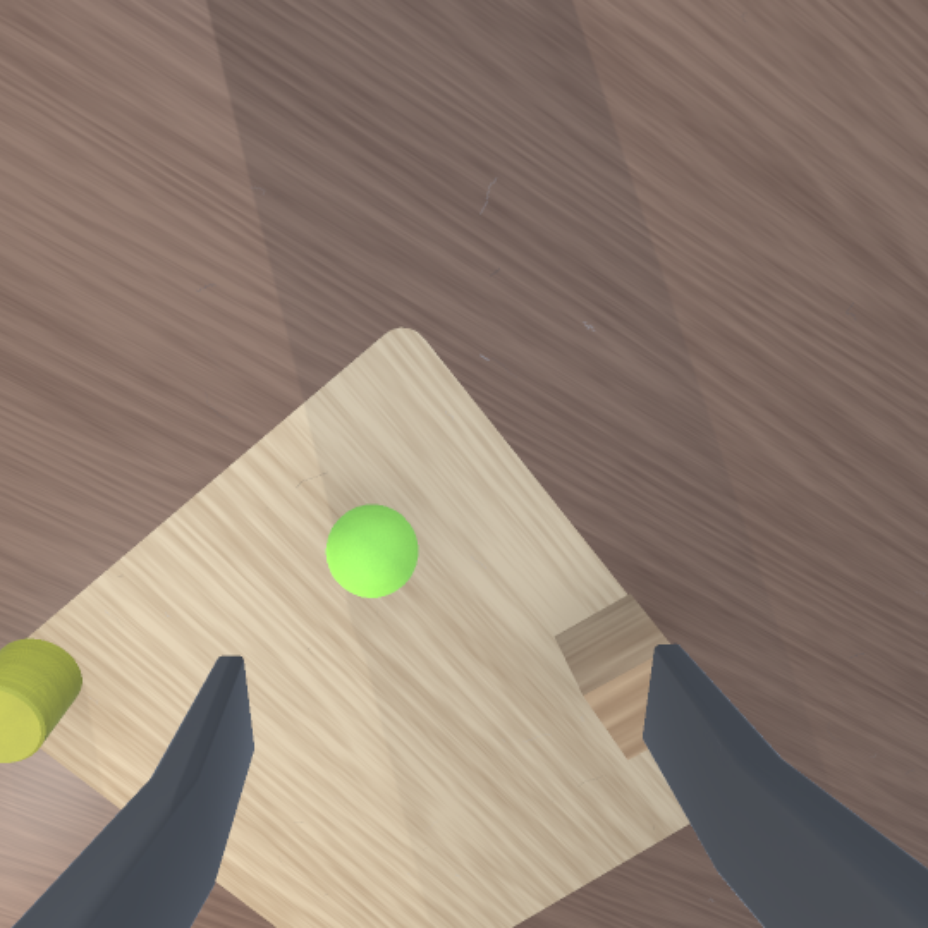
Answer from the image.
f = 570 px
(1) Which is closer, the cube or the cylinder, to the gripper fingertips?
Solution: The cube.
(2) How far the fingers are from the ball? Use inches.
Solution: 4.5 inches.
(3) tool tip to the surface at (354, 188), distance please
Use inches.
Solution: 7.5 inches.
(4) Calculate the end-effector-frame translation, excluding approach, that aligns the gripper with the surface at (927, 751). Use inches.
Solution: 11.2 inches to the right, then 6.6 inches down.
